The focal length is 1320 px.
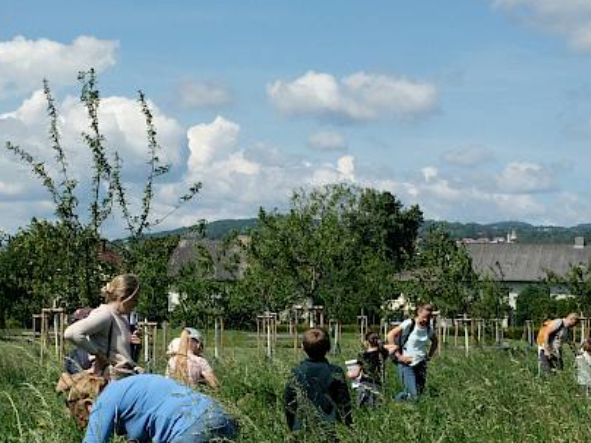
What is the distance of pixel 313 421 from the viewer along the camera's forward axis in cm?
586

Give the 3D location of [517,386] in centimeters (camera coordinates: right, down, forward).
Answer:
(130, 97, 785)

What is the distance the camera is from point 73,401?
679 centimetres

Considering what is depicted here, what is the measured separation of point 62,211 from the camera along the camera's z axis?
1582 centimetres

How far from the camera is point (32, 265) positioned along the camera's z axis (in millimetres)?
22534

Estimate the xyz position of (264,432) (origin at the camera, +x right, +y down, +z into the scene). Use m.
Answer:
(-0.14, 0.91, 5.72)

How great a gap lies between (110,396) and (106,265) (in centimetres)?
1074

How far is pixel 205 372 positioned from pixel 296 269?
30.4 meters

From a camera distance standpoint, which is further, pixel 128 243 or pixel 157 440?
pixel 128 243

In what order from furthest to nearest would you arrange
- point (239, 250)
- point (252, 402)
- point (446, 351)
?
point (239, 250) → point (446, 351) → point (252, 402)

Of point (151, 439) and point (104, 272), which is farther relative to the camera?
point (104, 272)

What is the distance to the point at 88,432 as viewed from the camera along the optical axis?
17.9 ft

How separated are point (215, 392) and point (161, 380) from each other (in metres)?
1.23

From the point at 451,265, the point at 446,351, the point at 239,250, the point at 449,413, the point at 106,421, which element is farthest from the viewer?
the point at 239,250

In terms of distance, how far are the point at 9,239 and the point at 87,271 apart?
2.08 m

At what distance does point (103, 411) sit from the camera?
5436 millimetres

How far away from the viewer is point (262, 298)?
116 feet

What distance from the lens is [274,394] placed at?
9565 mm

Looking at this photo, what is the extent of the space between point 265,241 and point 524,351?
2235cm

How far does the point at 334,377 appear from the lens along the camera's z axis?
8310 millimetres

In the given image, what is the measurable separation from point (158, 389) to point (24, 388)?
95.4 inches

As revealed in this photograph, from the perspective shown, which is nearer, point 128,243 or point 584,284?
point 128,243

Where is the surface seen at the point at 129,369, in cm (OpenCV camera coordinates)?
(-84, 75, 669)
